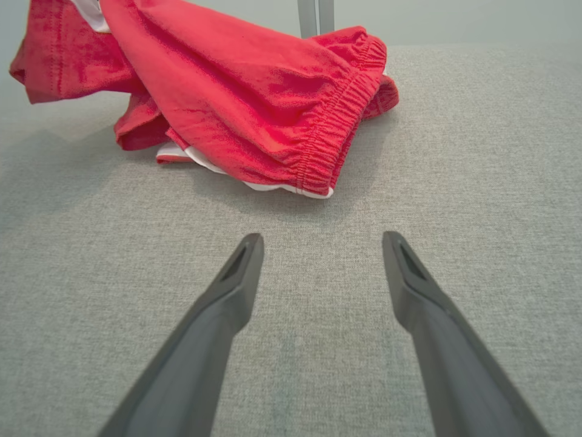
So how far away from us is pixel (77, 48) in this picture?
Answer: 20.8cm.
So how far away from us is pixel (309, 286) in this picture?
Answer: 16.1cm.
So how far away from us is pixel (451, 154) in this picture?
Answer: 20.7cm.
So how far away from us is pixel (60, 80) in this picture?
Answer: 20.9cm.
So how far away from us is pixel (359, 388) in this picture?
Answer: 13.2cm.
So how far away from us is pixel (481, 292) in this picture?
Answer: 14.6cm.
